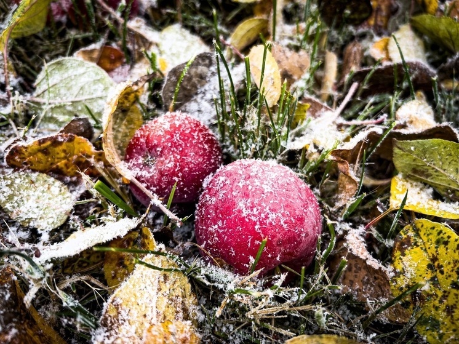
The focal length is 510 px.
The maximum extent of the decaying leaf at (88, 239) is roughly 56 millimetres.
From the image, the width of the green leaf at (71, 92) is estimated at 46 millimetres.
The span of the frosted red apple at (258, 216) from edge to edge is 61 millimetres.
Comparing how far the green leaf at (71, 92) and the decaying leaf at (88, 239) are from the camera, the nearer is the decaying leaf.
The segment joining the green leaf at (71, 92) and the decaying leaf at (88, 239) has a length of 109 millimetres.
